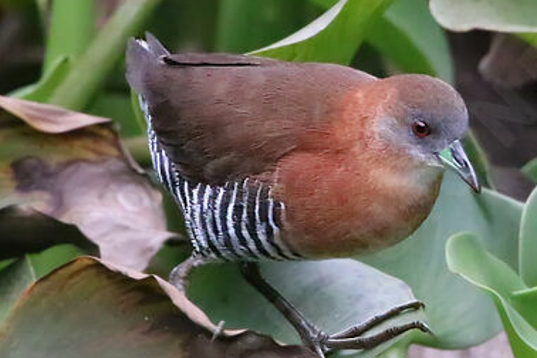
Checking: how far is the plant stem at x=149, y=0 from my camera right now in millimetres? A rough figure will do. Write numbers in words.
Answer: Nine hundred fifty-three millimetres.
Estimate how far point x=335, y=137 lies from the plant stem at x=149, y=0 in the physical scene. Measure in millimetres. A rough figure will do. Write numbers in words.
Answer: One hundred twenty-four millimetres.
how far away is the small rail bird at x=297, y=164 from the camera in this shot
Measure in millimetres. A rough figure will do. Write numbers in words.
Answer: Eight hundred seventy-six millimetres.
Let me know the depth of point x=110, y=151. Measure in millimetres. A rough figure will do. Write numbers in words.
Answer: Eight hundred sixty-nine millimetres.
Find the depth of point x=407, y=142. Measure in millimetres. A rough figure will do. Write numbers in words.
Answer: Eight hundred eighty-four millimetres.
What's the length of the vector from point x=110, y=151 to the small rail bird at x=297, y=164 in millimetres? A rough figure will do. Write numbers in words.
Answer: Seventy-five millimetres.
From this vantage point, how far off is point x=335, y=137 in millimetres? A rough figure will do. Write numbers in words.
Answer: Eight hundred eighty-five millimetres.
Tell me the distance from the viewpoint to point x=88, y=159. Measure in millimetres. A rough figure will do. Write numbers in words.
Answer: Eight hundred sixty-five millimetres.
